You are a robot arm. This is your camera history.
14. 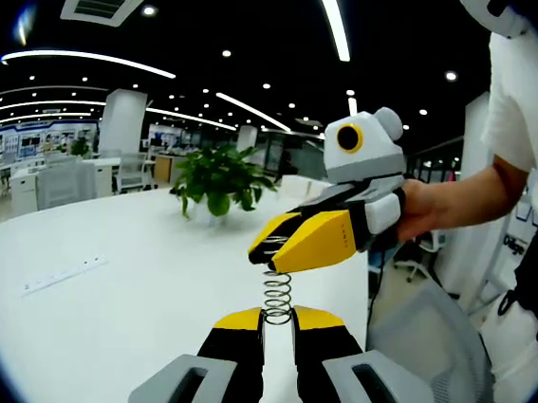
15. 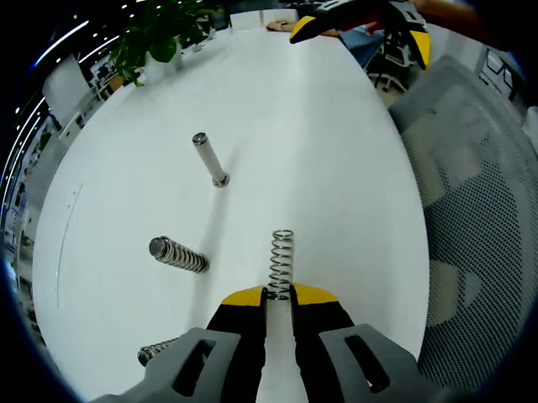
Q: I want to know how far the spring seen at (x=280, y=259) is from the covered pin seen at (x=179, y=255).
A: 7.5 centimeters
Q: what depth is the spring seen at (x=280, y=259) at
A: 13.4 centimeters
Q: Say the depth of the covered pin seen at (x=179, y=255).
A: 9.8 centimeters
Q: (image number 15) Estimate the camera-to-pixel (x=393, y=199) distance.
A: 15.0 centimeters
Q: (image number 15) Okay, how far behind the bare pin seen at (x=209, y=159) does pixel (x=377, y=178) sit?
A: 2.4 centimeters
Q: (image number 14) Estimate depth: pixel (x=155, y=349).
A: 20.3 centimeters
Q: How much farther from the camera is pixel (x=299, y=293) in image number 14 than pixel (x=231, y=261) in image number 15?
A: 28.8 centimeters
